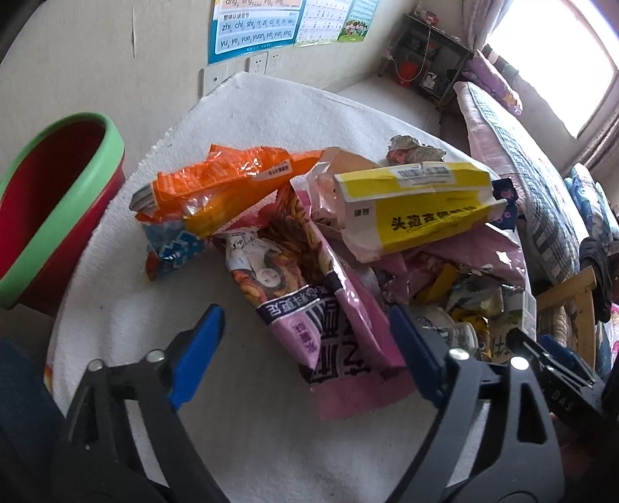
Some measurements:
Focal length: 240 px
Depth to the spot at pixel (325, 192), please. Answer in cm.
17.9 cm
Please determine whether the pink printed snack wrapper seen at (337, 332) is closer to the camera than the spot at pixel (349, 82). Reply YES or NO.
YES
Roughly how much farther back than the white cloth-covered table seen at (240, 433) is the spot at pixel (262, 72)? Answer in cm.
50.6 cm
